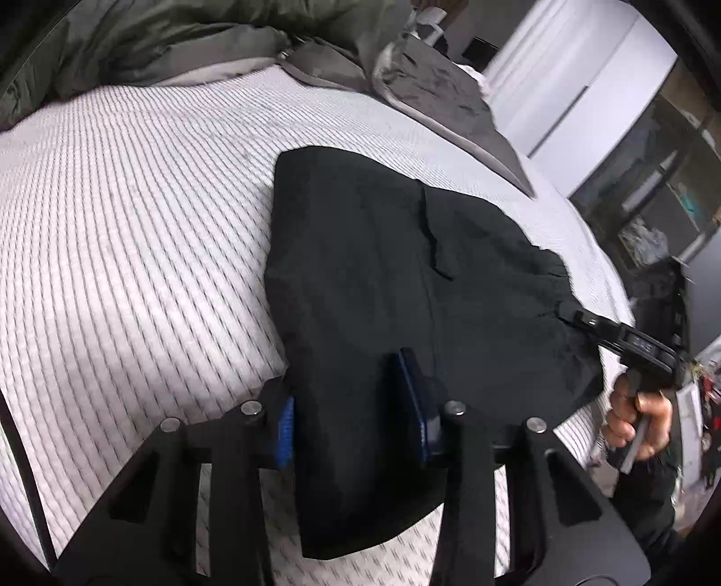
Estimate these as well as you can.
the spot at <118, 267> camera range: 5.1 inches
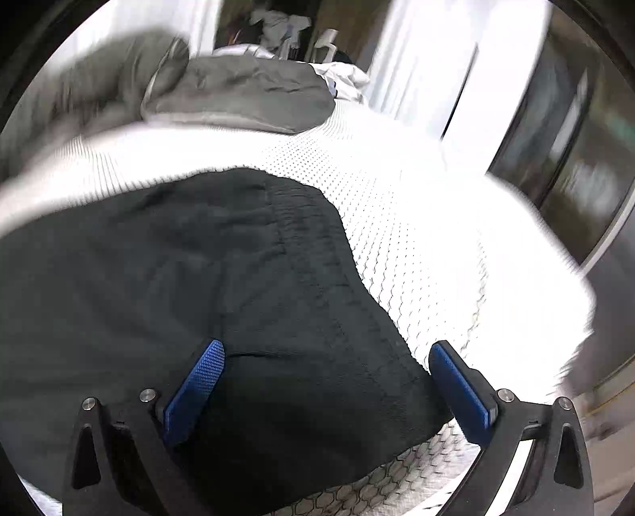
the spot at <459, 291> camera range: 7.9 inches
